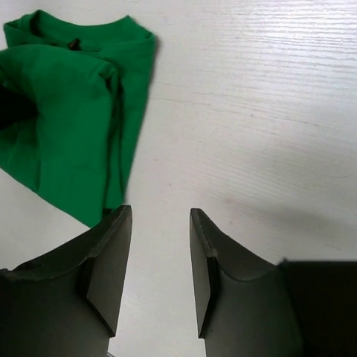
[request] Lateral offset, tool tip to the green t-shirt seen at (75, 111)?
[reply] Left: 4.3 inches
